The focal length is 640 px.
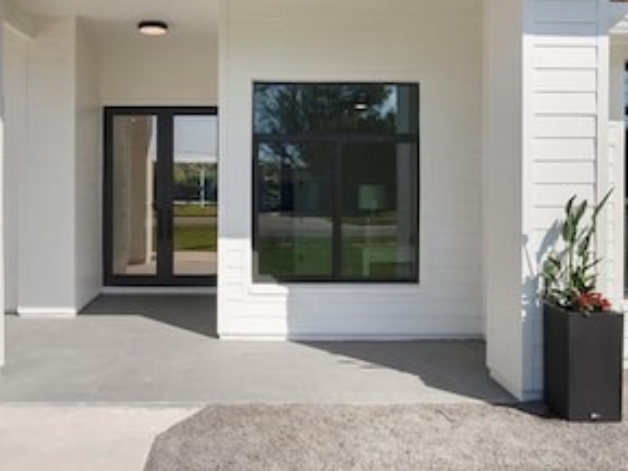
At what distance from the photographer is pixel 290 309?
6.35 metres

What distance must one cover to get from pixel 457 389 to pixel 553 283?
1061mm

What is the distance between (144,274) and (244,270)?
3.00 m

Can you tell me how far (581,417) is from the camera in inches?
174

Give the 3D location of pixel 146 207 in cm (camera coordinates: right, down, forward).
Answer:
(-240, -41, 893)

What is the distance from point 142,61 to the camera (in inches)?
329

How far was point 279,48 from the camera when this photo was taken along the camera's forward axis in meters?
6.15

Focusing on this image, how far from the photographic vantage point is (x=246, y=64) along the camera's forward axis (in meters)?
6.12

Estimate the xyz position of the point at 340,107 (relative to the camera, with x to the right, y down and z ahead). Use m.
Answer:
(0.24, -1.30, 6.44)

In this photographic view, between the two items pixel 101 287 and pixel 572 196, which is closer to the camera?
pixel 572 196

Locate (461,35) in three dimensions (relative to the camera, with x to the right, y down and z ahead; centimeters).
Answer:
(143, -198, 641)

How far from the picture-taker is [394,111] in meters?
6.51

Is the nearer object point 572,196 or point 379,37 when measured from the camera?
point 572,196

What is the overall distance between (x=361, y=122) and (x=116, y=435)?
12.7 feet

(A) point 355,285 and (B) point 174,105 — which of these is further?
(B) point 174,105

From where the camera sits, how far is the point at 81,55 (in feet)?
23.7

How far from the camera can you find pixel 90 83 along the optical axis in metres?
7.70

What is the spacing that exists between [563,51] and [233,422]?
11.1ft

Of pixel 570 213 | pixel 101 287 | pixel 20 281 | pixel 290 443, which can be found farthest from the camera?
pixel 101 287

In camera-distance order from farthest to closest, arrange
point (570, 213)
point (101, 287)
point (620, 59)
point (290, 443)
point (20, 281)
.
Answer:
point (101, 287), point (20, 281), point (620, 59), point (570, 213), point (290, 443)

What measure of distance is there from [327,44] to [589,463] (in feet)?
13.7

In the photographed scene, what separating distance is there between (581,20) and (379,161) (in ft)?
7.91

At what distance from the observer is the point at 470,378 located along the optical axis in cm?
530
